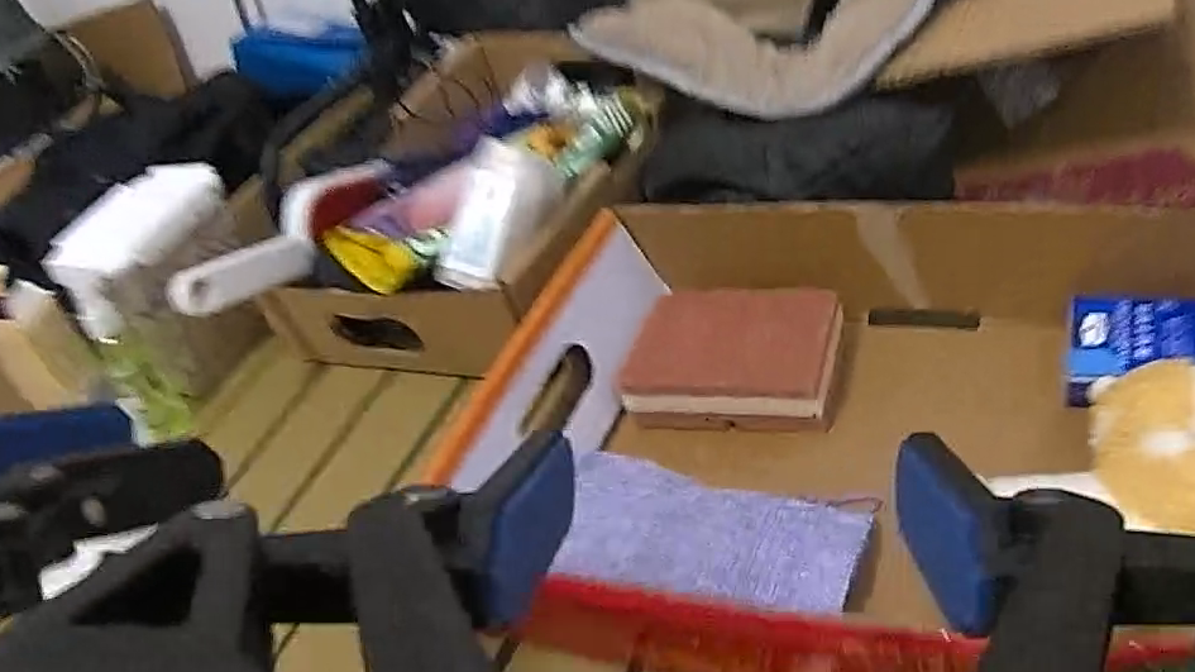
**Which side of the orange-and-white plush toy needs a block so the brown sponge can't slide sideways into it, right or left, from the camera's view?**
left

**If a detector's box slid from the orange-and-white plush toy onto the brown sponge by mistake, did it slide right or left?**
left

